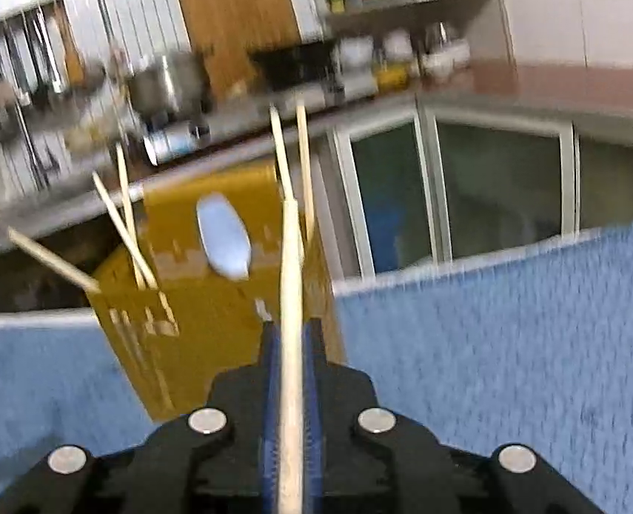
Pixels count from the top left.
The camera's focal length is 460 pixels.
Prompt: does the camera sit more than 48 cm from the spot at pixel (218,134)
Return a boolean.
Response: true

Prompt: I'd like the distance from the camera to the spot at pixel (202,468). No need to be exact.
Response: It's roughly 7 cm from the lens.

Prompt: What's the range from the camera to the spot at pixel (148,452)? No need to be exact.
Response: Estimated at 7 cm.

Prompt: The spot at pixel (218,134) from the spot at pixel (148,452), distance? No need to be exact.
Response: It's about 114 cm.

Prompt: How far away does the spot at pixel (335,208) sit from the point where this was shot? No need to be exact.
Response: Depth: 136 cm.

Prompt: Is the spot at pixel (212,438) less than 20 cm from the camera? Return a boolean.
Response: true

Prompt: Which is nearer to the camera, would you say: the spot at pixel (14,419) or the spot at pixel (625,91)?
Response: The spot at pixel (14,419) is nearer the lens.

